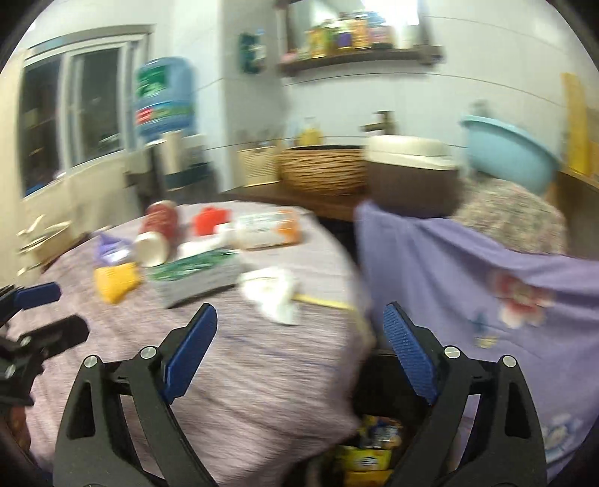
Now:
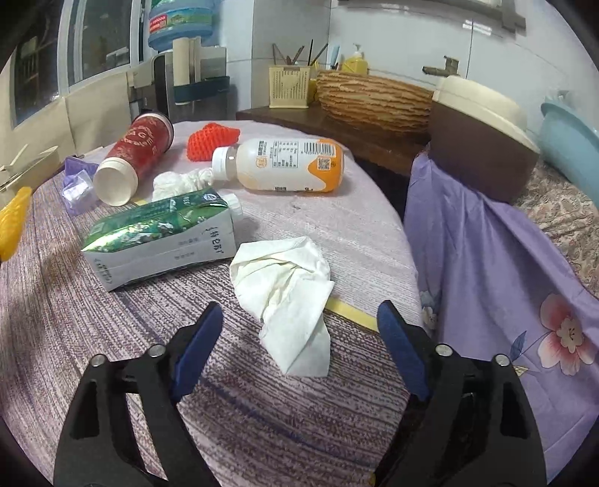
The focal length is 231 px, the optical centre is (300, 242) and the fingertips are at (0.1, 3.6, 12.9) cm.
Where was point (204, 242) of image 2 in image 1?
[223, 274]
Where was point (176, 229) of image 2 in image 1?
[208, 266]
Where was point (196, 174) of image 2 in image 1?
[209, 241]
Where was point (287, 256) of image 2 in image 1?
[271, 275]
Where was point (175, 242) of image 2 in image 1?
[208, 273]
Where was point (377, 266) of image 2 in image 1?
[326, 276]
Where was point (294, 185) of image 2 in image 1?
[271, 242]
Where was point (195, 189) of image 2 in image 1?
[211, 249]
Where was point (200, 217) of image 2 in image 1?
[221, 260]
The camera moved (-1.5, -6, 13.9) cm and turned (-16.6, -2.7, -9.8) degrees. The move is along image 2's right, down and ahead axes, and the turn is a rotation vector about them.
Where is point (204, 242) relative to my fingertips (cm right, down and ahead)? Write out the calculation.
In image 1: (223, 274)
Lens distortion: small
With the camera's turn undone = (223, 274) rotated by (16.6, 2.7, 9.8) degrees = (236, 194)
Shift in y = 194 - 242 = -48 px
Pixels from centre = 194 - 242 = -48 px
Depth = (focal length × move down - pixels from centre × move ahead) / shift = (231 × (-6) - (-48) × 13.9) / (-48) = (-1386 - (-667.2)) / (-48) = -718.8 / (-48) = 15.0 cm
Right of the camera ≈ -6.7 cm
Down from the camera ≈ 0.0 cm
From the fingertips = (right, down, depth) - fingertips = (-6.7, 0.0, 15.0) - (0.1, 3.6, 12.9) = (-6.8, -3.6, 2.1) cm
Would closing now pinch that exact spot? no
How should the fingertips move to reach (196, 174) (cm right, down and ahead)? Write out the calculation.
In image 1: (209, 241)
Lens distortion: too large to triangulate
Depth by eye ≈ 23.0 cm
Right of the camera ≈ -11.5 cm
Down from the camera ≈ -7.5 cm
From the fingertips = (right, down, depth) - fingertips = (-11.5, -7.5, 23.0) - (0.1, 3.6, 12.9) = (-11.6, -11.1, 10.1) cm
Would closing now pinch that exact spot? no
